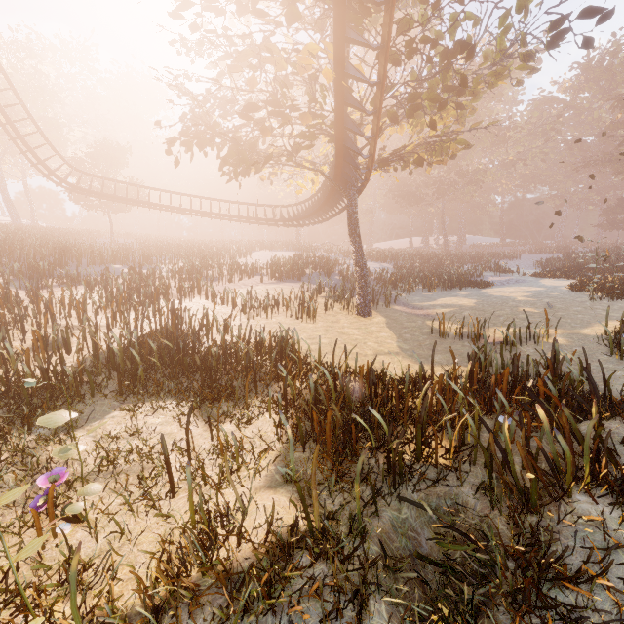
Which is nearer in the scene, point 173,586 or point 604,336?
point 173,586

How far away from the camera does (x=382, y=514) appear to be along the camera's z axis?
4.45m

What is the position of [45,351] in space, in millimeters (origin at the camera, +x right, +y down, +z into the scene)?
(-7899, 1170, 9242)

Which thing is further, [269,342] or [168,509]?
[269,342]

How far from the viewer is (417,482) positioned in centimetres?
473

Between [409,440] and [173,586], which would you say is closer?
[173,586]

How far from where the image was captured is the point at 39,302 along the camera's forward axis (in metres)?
11.4

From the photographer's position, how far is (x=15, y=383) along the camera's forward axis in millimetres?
7887

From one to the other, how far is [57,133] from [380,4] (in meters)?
46.5

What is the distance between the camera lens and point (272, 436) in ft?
22.0

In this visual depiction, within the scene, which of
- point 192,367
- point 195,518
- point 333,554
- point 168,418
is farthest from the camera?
point 192,367

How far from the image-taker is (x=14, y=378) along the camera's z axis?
24.6 ft

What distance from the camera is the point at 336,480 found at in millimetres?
5074

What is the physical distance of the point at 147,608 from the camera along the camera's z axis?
345 cm

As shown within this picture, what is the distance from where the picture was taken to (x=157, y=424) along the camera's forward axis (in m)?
6.81

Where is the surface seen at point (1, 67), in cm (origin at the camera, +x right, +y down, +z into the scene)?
(-2064, -1623, 2073)

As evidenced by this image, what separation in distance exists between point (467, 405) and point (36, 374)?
10361mm

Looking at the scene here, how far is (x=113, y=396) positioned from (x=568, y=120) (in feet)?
315

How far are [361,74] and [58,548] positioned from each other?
12869mm

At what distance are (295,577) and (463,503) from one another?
285 cm

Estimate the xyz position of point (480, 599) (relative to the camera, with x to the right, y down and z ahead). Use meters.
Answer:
(1.80, 3.08, 3.35)

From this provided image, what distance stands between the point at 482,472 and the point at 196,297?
15.2 m

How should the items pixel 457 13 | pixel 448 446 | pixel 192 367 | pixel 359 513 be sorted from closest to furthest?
pixel 359 513 < pixel 448 446 < pixel 192 367 < pixel 457 13
